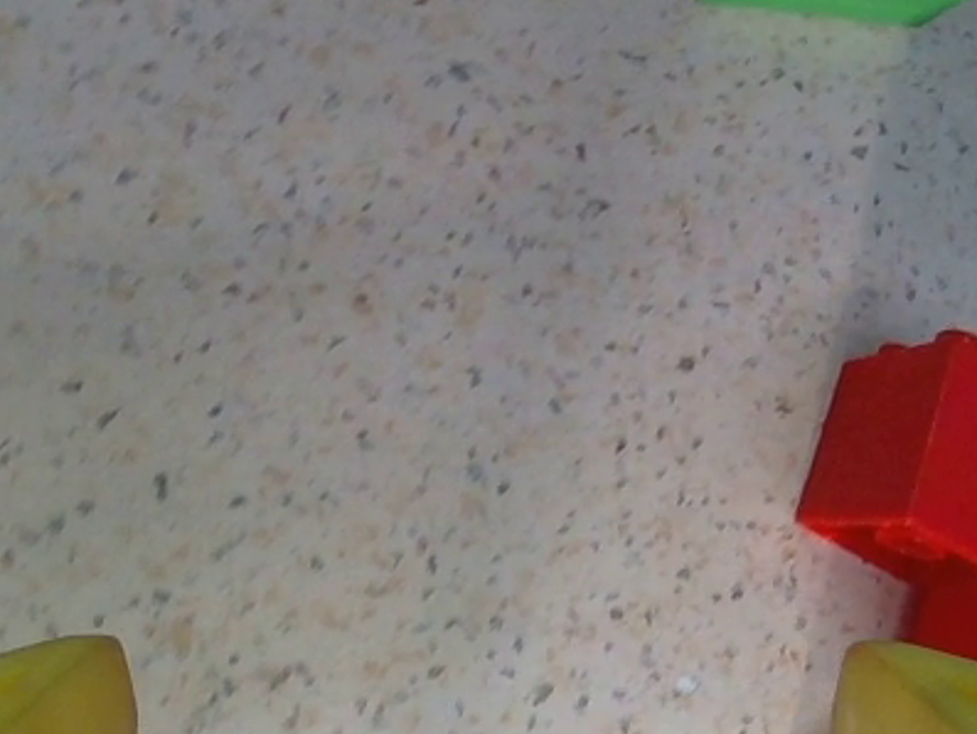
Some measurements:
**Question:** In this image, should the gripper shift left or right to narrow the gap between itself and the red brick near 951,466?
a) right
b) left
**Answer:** a) right

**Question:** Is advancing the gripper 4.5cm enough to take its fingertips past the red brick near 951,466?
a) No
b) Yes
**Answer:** a) No

